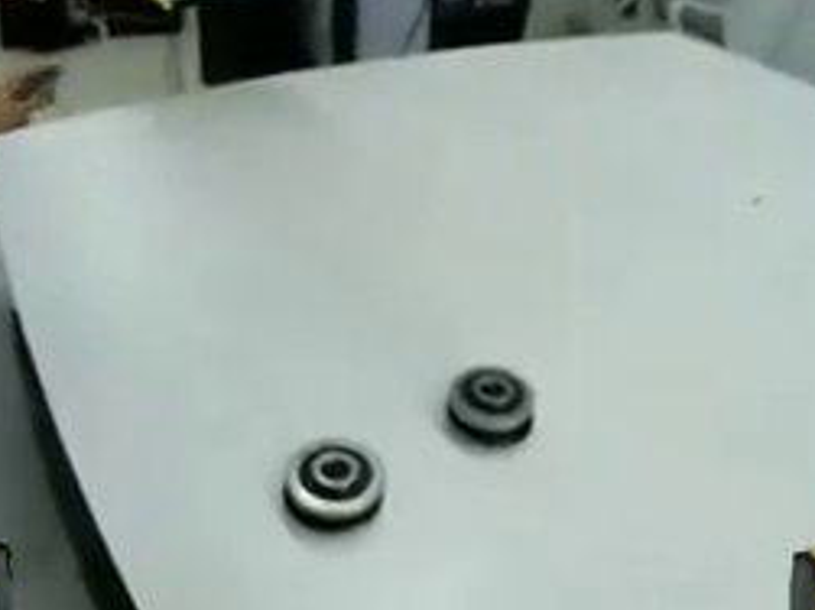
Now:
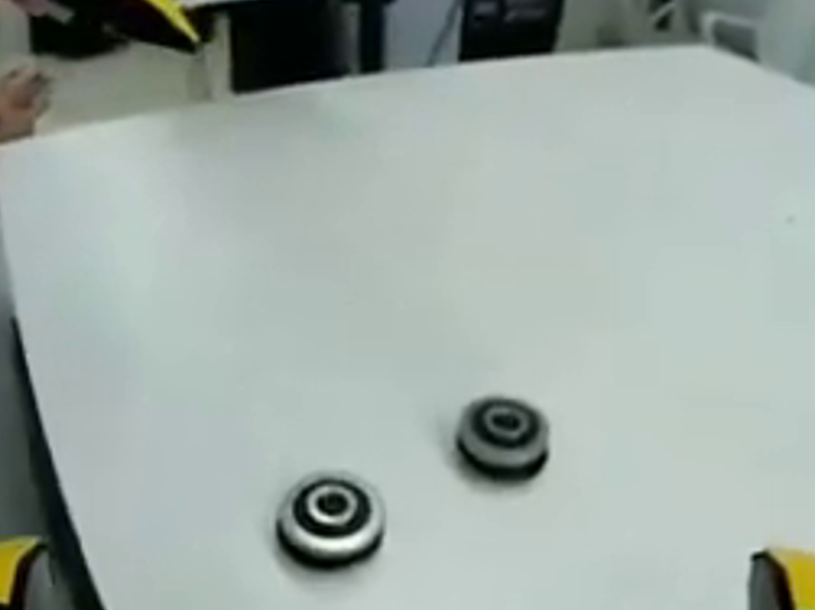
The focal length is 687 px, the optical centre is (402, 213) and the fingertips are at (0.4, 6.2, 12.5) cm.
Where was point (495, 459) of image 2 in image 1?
[484, 424]
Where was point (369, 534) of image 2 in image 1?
[370, 498]
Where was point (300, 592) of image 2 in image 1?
[306, 553]
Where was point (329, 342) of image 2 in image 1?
[320, 319]
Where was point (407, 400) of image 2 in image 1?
[395, 374]
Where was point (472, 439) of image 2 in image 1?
[462, 407]
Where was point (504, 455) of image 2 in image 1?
[493, 421]
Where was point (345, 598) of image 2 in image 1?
[349, 560]
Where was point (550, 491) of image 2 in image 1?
[537, 456]
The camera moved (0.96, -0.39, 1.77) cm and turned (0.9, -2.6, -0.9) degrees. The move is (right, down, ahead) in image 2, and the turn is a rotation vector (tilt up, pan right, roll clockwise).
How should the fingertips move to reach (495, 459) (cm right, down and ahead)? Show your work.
Same point in image 1: (484, 424)
Lens distortion: too large to triangulate
Depth: about 28.5 cm
Right of the camera: about 4.0 cm
Down from the camera: about 10.7 cm
From the fingertips = (right, down, depth) - fingertips = (4.0, 10.7, 28.5) - (0.4, 6.2, 12.5) = (3.6, 4.5, 16.0) cm
Would closing now pinch that exact spot? no
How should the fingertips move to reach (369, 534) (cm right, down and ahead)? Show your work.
Same point in image 1: (370, 498)
Lens distortion: large, but it mostly cancels out here
With the camera's turn undone = (370, 498) rotated by (-0.9, 2.6, 0.9) degrees = (397, 510)
Shift in x = 397 - 369 = 28 px
Pixels from centre = 397 - 402 = -5 px
Depth = (focal length * move right - pixels from centre * move ahead) / shift = (687 * 0.96 - (-5) * 1.77) / 28 = (659.52 - (-8.85)) / 28 = 668.37 / 28 = 23.9 cm
Right of the camera: about -1.3 cm
Down from the camera: about 12.1 cm
From the fingertips = (right, down, depth) - fingertips = (-1.3, 12.1, 23.9) - (0.4, 6.2, 12.5) = (-1.7, 5.9, 11.4) cm
Would closing now pinch that exact spot? no
